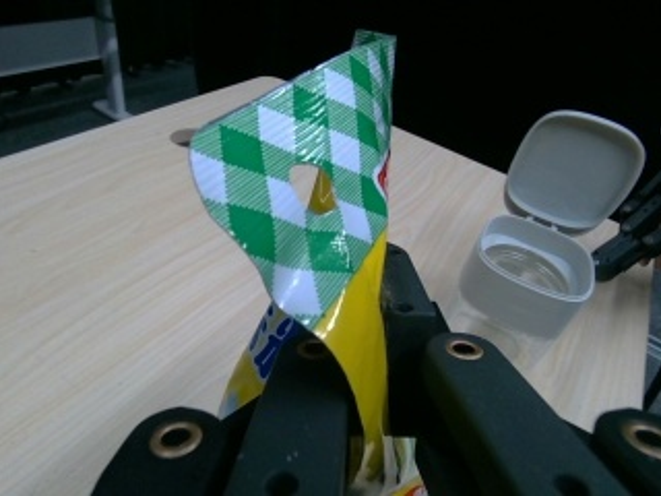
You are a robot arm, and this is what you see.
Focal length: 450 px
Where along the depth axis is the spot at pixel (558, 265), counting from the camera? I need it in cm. 32 cm
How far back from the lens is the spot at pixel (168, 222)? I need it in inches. 16 in
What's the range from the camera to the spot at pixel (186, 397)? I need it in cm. 29 cm
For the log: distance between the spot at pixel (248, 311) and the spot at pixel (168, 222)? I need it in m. 0.13 m
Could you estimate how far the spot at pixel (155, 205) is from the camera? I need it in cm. 43 cm
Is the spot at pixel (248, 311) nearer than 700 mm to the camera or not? yes
